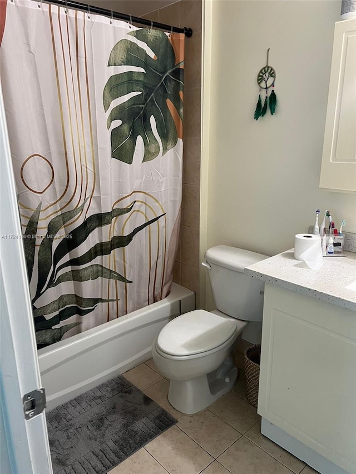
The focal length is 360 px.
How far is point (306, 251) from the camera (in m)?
1.508
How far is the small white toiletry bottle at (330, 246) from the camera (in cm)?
159.3
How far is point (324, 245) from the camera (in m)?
1.606
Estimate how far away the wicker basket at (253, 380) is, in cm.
183.6
